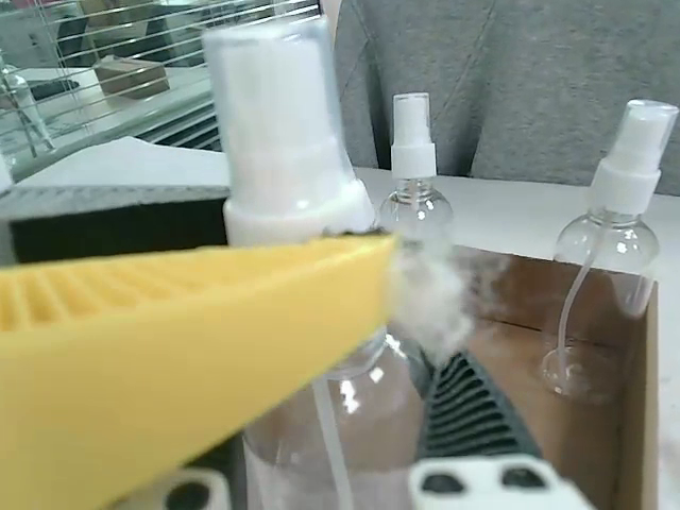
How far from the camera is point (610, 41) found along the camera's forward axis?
0.383 meters

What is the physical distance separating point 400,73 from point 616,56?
0.633ft

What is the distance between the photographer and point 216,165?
0.596 meters

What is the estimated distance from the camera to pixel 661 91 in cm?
39.1

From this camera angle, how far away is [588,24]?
1.254 feet

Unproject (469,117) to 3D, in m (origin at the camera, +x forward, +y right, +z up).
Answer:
(0.474, 0.120, 0.136)

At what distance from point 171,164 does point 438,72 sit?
1.147 ft

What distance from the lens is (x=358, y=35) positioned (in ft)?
1.592

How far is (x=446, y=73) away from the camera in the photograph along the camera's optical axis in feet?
1.512

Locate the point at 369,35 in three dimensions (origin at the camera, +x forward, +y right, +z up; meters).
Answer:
(0.478, 0.021, 0.219)

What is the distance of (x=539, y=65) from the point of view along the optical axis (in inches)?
16.40

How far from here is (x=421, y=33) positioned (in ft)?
1.477

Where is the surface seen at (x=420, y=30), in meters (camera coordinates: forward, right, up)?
(0.449, 0.068, 0.210)

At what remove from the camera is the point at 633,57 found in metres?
0.383
